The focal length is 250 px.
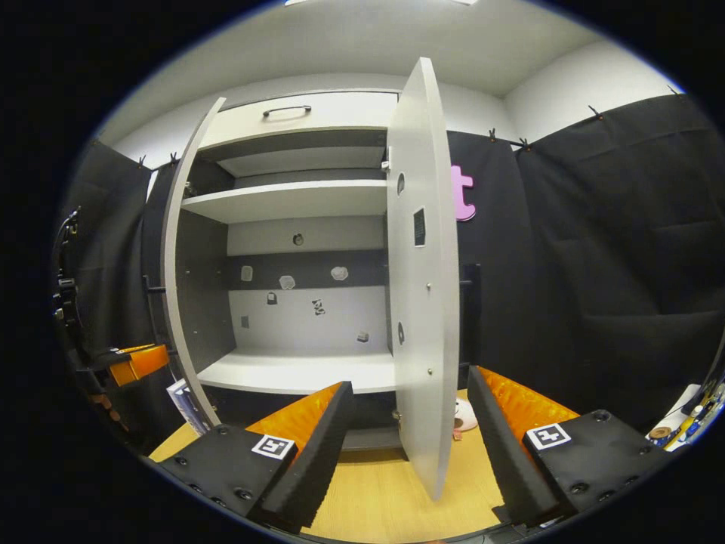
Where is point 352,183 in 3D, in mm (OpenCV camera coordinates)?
(-24, -189, 428)

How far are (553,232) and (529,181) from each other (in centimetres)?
30.7

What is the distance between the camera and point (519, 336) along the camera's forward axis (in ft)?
2.666

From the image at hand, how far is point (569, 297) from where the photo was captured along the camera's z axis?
705 millimetres

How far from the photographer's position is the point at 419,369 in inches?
9.95

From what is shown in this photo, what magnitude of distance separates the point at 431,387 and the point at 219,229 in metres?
0.679

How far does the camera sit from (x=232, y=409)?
494 millimetres

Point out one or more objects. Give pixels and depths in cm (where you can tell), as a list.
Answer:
- top drawer (287, 111): 41.7 cm
- shoe cabinet (297, 200): 49.3 cm
- wooden floor (380, 499)

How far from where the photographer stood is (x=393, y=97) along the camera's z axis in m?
0.430

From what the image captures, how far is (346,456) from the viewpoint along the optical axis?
499mm

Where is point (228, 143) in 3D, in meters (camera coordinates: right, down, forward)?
(-0.327, -0.329, 0.421)

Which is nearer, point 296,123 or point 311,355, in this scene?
point 296,123

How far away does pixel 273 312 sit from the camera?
0.674m

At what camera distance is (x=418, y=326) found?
0.825 ft

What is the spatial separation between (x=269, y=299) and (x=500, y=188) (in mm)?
966

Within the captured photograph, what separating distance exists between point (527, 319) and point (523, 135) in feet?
4.147

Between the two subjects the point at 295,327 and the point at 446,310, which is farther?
the point at 295,327

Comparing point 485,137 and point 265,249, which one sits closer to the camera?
point 265,249
